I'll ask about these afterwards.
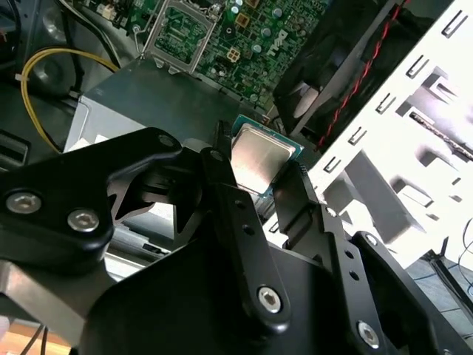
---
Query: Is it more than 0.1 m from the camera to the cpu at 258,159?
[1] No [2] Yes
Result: 2
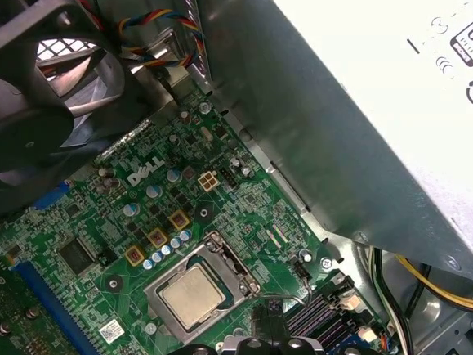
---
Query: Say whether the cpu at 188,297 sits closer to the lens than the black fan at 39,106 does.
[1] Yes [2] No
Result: 2
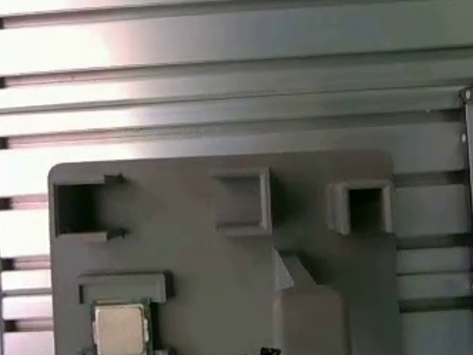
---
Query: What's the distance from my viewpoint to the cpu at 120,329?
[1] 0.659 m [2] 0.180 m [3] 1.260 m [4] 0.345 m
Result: 4
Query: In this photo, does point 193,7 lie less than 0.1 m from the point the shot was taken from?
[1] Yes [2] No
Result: 2
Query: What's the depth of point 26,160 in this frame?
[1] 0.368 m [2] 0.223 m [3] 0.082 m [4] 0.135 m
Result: 1
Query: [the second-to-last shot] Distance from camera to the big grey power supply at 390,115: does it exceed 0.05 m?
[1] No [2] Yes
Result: 2
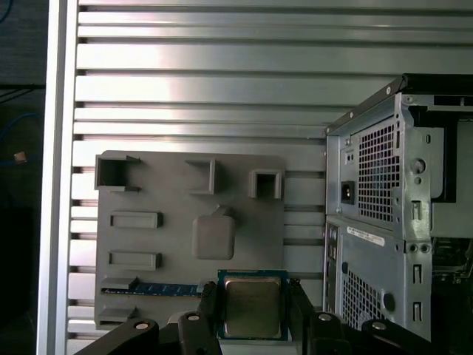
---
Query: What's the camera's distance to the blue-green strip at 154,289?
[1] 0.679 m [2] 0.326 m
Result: 2
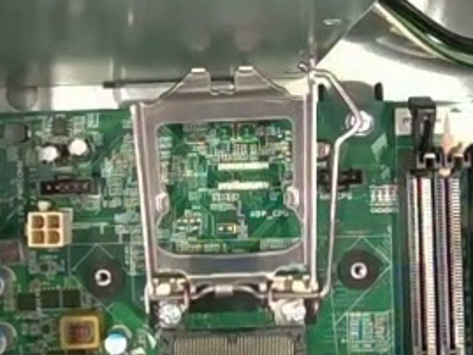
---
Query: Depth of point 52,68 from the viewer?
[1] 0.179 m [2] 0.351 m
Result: 1
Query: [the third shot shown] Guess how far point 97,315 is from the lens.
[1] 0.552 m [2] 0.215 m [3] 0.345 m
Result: 3
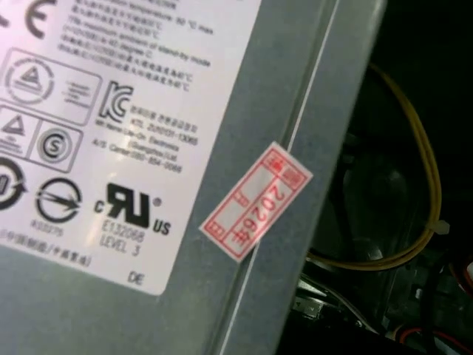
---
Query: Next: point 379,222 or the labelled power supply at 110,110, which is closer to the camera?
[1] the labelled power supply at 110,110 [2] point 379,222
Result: 1
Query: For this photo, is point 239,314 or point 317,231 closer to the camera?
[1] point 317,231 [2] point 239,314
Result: 2
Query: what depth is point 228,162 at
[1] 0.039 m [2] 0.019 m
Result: 1
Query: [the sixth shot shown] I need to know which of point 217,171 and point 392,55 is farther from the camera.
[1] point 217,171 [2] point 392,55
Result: 2
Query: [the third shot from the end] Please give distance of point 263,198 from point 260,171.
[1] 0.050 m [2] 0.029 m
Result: 1
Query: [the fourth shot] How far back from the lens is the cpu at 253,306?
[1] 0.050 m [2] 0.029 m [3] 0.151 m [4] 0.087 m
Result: 3
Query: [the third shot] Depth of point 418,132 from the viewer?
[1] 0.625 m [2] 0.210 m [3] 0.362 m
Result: 3
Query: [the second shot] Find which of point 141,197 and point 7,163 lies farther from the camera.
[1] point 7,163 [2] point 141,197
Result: 2
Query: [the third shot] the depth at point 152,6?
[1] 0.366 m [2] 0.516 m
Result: 1
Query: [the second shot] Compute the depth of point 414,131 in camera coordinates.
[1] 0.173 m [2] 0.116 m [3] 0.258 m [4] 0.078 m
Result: 4
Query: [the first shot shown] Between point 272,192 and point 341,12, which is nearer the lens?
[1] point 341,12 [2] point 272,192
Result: 2
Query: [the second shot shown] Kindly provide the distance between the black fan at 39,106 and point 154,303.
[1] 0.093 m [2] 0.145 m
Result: 2
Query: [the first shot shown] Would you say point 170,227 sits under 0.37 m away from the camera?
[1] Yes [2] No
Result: 1
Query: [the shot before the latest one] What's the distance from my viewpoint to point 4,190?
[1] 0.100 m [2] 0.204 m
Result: 2
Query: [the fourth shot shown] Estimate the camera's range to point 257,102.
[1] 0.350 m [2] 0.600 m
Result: 1
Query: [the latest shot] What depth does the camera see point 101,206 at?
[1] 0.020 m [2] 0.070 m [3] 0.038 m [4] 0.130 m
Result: 3
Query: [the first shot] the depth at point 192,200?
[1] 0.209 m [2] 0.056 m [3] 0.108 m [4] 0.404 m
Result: 3
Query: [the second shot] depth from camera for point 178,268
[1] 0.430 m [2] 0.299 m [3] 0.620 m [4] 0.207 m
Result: 4
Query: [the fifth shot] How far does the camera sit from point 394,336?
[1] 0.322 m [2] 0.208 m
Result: 2
